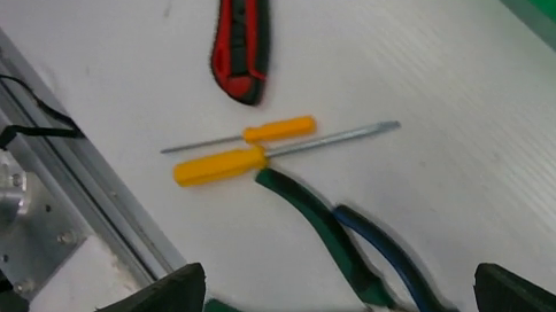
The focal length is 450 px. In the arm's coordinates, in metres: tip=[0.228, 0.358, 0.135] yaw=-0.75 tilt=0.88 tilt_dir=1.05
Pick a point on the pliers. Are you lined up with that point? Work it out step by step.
Pliers: pixel (372, 272)
Going straight down, the gripper lands at: (395, 244)
Error right in the picture: about -0.016 m
Error up in the picture: about -0.019 m
Picture right, in the arm's axes = (cos(yaw), sin(yaw)) = (cos(-0.75), sin(-0.75)) = (0.732, -0.682)
Picture up, in the arm's axes = (-sin(yaw), cos(yaw)) = (0.682, 0.732)
Move = error right * picture right + error up * picture up = -0.016 * (0.732, -0.682) + (-0.019) * (0.682, 0.732) = (-0.025, -0.003) m
Goal = tip + move = (0.228, 0.358) + (-0.025, -0.003) = (0.203, 0.355) m
Distance to move = sqrt((-0.025)^2 + (-0.003)^2) = 0.025 m
Lined up (within 0.02 m)? 0.025 >= 0.02, so no
